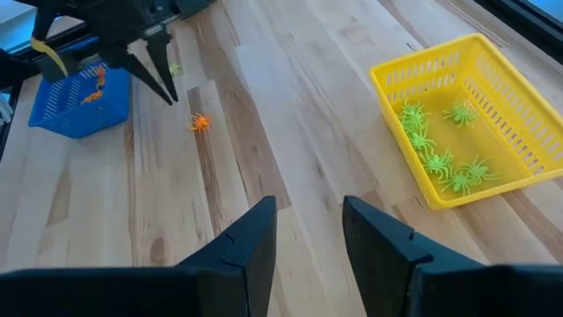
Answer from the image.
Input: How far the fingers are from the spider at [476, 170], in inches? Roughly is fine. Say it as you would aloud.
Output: nine inches
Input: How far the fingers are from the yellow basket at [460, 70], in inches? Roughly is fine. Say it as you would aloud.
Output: eleven inches
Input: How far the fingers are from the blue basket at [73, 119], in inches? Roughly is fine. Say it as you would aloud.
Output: sixteen inches
